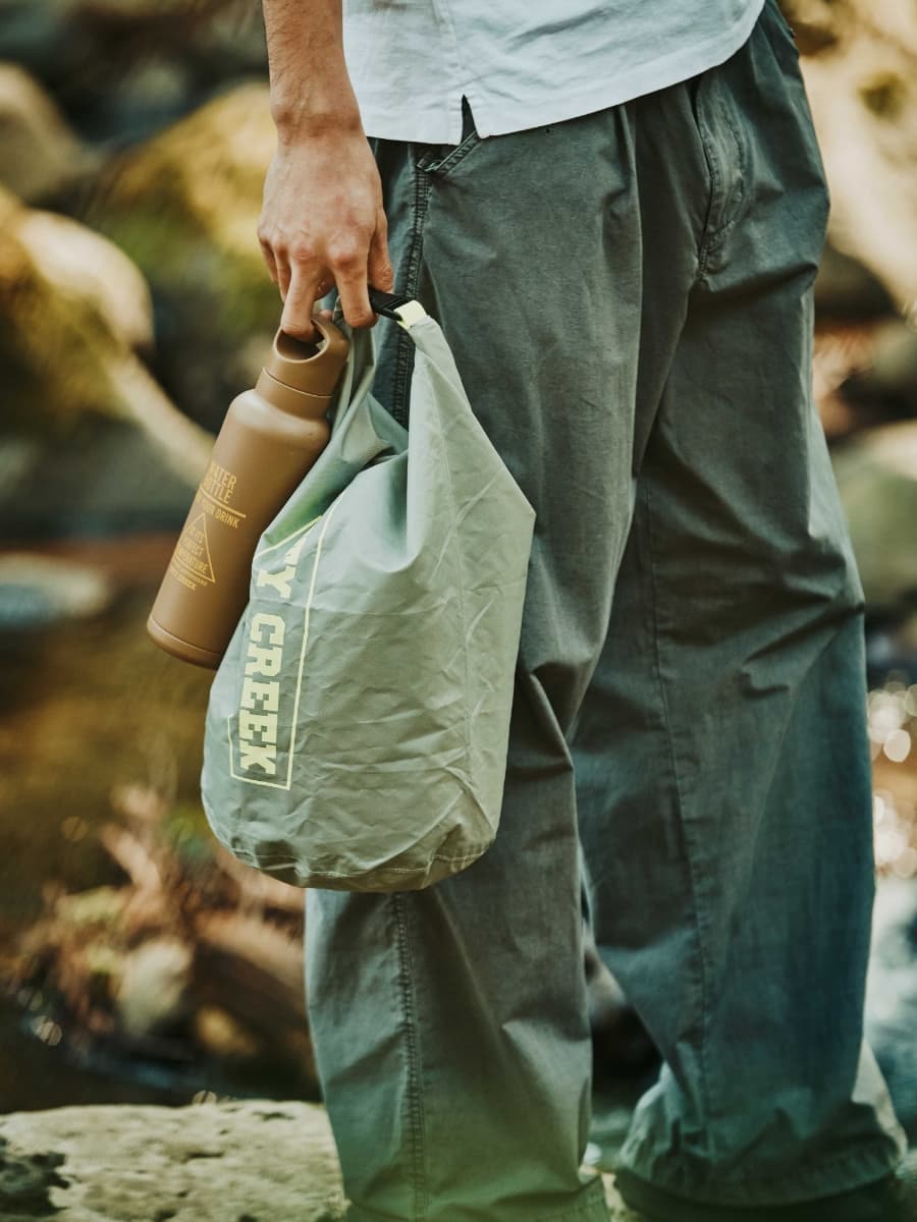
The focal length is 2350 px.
Give the true size of the brown water bottle along its longest axis.
A. 38 centimeters
B. 26 centimeters
Answer:
B
Give the true size of the olive green stuff bag at (378, 649) along its longest axis.
A. 4 centimeters
B. 8 centimeters
C. 38 centimeters
D. 18 centimeters
Answer:
C
will need to grip the olive green stuff bag at (378, 649), how wide is it
A. 37 centimeters
B. 19 centimeters
Answer:
B
narrower than 2.5 centimeters, the bottle cap?
A. No
B. Yes
Answer:
A
Depth of the brown water bottle from the viewer?
A. 85 centimeters
B. 165 centimeters
Answer:
B
